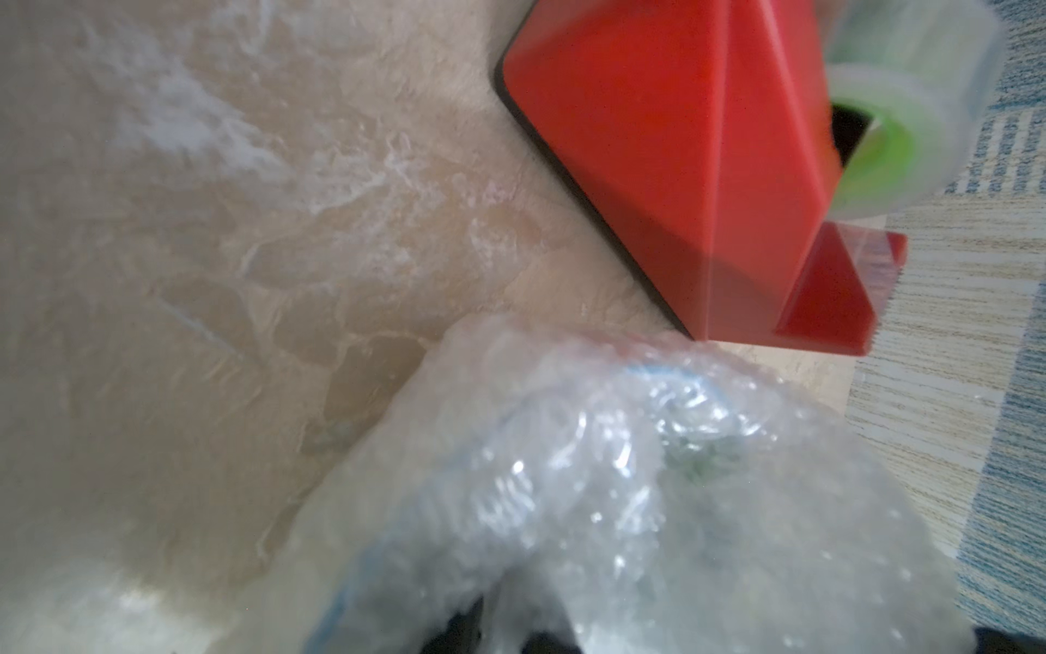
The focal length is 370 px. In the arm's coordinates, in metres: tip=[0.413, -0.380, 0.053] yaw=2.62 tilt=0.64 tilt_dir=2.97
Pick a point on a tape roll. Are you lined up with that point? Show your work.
Tape roll: at (913, 55)
Spot straight below the gripper: (455, 464)
Offset right in the image ≈ 0.065 m
Offset up in the image ≈ 0.100 m
Image right, in the arm's axes = (cos(yaw), sin(yaw)) = (cos(2.62), sin(2.62)) = (-0.867, 0.498)
Image up, in the arm's axes = (-sin(yaw), cos(yaw)) = (-0.498, -0.867)
Move = offset right × image right + offset up × image up = 0.065 × (-0.867, 0.498) + 0.100 × (-0.498, -0.867) = (-0.106, -0.054) m
Goal = tip + move = (0.413, -0.380) + (-0.106, -0.054) = (0.307, -0.434) m
Length of the move = √((-0.106)² + (-0.054)²) = 0.119 m
Lined up (within 0.02 m)? 0.119 ≥ 0.02, so no
